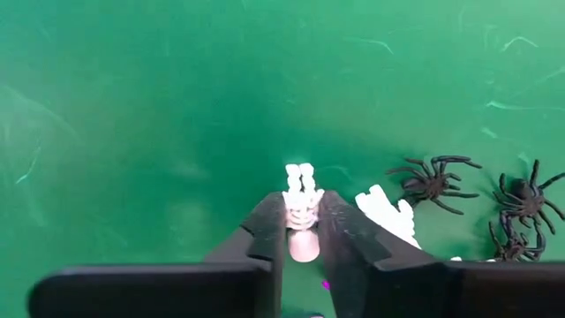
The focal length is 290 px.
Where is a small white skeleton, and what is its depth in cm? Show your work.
Pixel: (303, 197)
Edge pixels: (303, 163), (303, 261)
Size in the image = 261 - 163 = 98 px
Actual size ≈ 3.6 cm
Depth = focal length · actual size / size in the image = 290 · 3.6 / 98 = 10.7 cm
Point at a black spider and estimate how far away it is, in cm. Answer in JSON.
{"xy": [426, 185], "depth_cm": 10.7}
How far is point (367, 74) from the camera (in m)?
0.103
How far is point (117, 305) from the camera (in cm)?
3.4
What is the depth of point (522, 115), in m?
0.111
